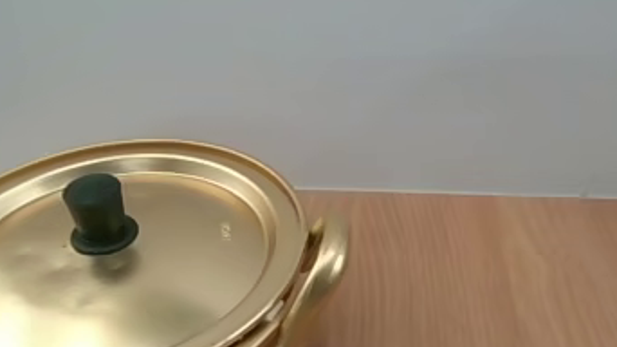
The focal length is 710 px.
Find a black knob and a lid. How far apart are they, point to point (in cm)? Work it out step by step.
Black knob: at (105, 230), depth: about 27.5 cm
Lid: at (98, 270), depth: about 27.0 cm
Difference across the image: about 1.5 cm
Depth difference = 27.5 - 27.0 = 0.5 cm
Distance = sqrt(difference across the image^2 + depth difference^2) = sqrt(1.5^2 + 0.5^2) = 1.6 cm
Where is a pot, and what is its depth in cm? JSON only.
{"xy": [65, 317], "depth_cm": 25.0}
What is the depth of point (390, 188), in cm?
49.6
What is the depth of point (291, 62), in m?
0.45
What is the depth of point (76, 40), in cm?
45.0
